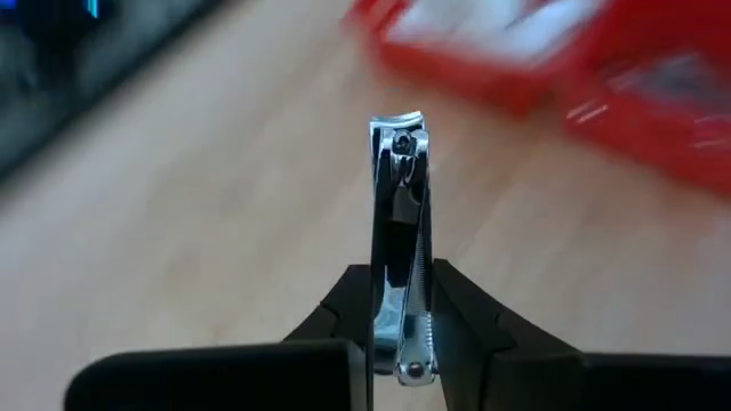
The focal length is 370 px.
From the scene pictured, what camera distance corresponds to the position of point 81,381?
0.04 meters

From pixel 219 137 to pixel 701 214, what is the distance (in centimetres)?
33.5

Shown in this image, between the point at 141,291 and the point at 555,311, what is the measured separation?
0.26m

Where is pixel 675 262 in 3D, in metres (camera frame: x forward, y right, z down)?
(0.210, 0.176, 0.030)

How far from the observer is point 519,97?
0.811 ft

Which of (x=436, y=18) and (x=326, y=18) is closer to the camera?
(x=436, y=18)

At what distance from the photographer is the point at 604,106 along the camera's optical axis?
0.693ft

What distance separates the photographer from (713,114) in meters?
0.24

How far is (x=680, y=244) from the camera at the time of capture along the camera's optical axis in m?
0.21

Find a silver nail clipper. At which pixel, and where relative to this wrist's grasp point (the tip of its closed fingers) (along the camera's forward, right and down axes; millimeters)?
[399, 230], offset (-13, -2, -14)

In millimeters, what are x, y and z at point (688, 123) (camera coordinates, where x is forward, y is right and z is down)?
(191, 167, -45)

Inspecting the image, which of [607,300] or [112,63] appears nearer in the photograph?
[607,300]

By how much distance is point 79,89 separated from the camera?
32.7cm

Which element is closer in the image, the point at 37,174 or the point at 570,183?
the point at 570,183

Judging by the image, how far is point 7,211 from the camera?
29.0 cm

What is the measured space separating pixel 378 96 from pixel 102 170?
23.1cm

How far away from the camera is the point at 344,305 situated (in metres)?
0.07

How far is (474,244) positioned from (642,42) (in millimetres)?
193
